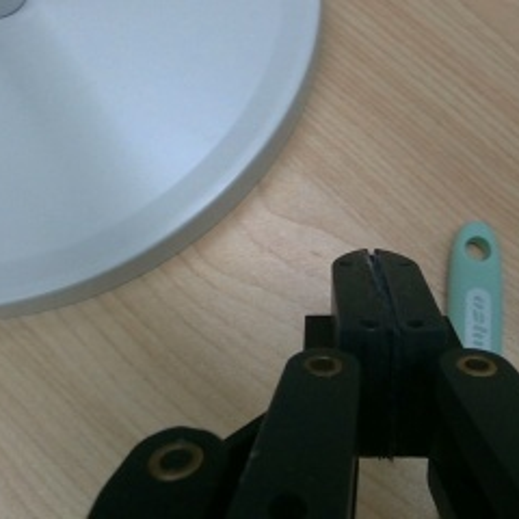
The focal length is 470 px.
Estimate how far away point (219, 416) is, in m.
0.127
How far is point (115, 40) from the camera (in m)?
0.149
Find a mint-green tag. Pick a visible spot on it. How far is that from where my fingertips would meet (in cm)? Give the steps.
Where the fingertips would meet: pixel (366, 295), depth ≈ 11.2 cm
Mint-green tag: pixel (474, 288), depth ≈ 13.3 cm
Ahead = object depth - fingertip depth = 13.3 - 11.2 = 2.1 cm
Right of the fingertips ≈ 3.2 cm
Down from the fingertips ≈ 0.0 cm
Distance = √(ahead² + right² + down²) = √(2.1² + 3.2² + 0.0²) = 3.8 cm
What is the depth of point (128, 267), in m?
0.131
